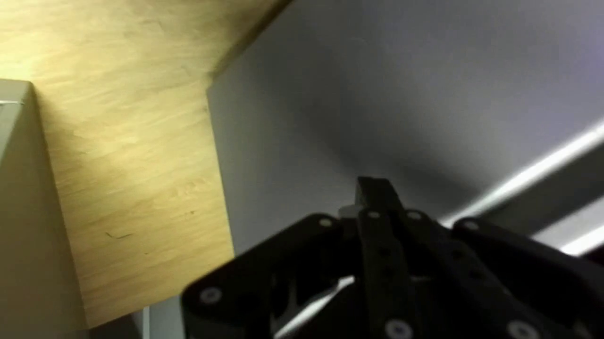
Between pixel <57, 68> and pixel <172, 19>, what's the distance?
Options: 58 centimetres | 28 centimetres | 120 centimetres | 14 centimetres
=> 14 centimetres
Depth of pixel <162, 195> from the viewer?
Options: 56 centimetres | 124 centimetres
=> 56 centimetres
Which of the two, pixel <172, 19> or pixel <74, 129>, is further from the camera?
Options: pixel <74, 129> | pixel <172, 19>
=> pixel <74, 129>
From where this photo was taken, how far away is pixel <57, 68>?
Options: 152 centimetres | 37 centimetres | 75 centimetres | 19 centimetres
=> 37 centimetres
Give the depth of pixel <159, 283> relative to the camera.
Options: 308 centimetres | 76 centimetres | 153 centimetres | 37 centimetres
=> 76 centimetres
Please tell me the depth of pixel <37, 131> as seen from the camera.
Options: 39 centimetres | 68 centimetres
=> 39 centimetres
